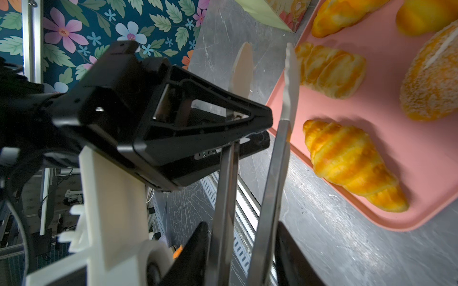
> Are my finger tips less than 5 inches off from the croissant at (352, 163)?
No.
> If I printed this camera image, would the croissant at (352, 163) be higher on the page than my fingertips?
Yes.
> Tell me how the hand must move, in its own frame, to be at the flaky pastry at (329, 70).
4.9 inches to the right, 2.6 inches up and 6.8 inches forward.
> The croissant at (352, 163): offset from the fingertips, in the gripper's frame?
5.5 inches to the right, 1.1 inches down and 4.0 inches forward.
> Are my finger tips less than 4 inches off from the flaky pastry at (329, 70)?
No.
